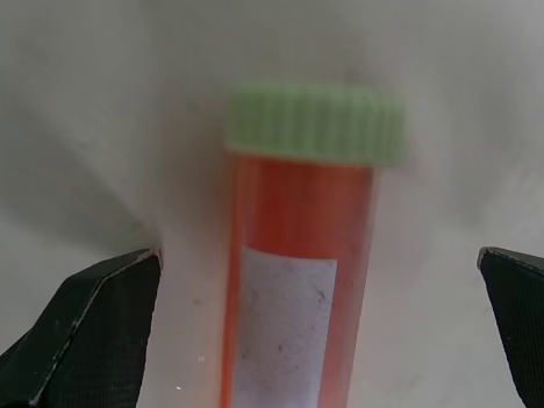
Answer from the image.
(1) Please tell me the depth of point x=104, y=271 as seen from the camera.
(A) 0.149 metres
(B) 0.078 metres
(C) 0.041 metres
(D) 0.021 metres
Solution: B
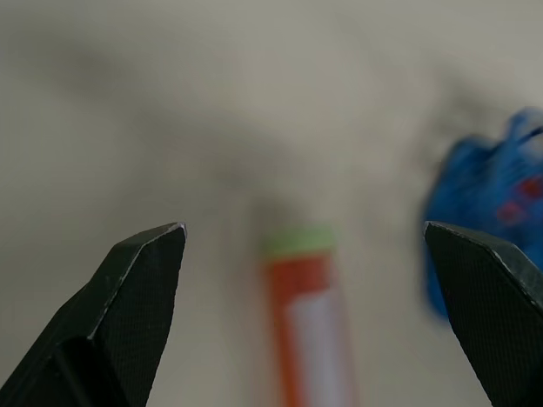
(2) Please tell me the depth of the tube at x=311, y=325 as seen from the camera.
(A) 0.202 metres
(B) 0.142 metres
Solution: B
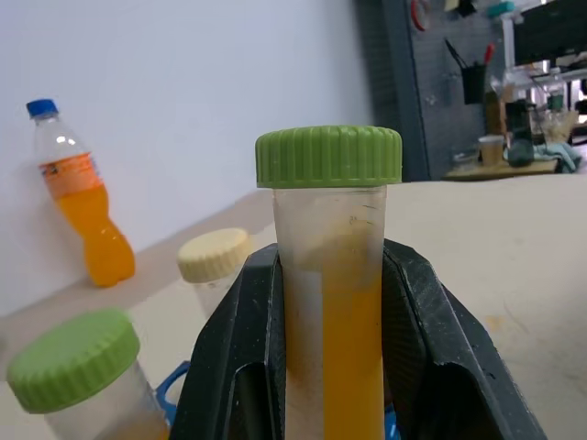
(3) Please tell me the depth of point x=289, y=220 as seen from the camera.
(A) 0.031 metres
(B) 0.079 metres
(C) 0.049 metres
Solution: B
